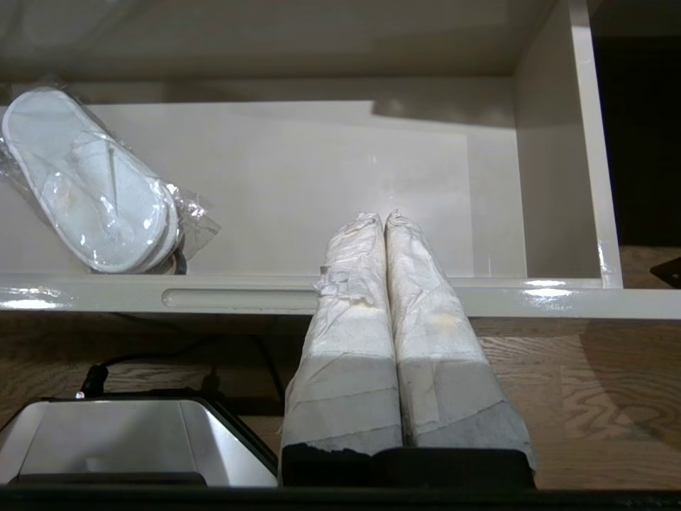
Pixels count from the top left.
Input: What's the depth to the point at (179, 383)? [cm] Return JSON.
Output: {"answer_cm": 86.6}
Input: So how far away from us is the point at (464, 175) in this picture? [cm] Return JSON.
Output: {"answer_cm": 51.4}
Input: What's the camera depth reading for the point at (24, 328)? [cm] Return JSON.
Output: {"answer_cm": 90.9}
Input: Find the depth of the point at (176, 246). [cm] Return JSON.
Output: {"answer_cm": 48.0}
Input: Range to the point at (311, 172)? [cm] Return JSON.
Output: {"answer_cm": 52.4}
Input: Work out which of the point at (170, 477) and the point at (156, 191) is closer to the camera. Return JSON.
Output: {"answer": "point at (156, 191)"}
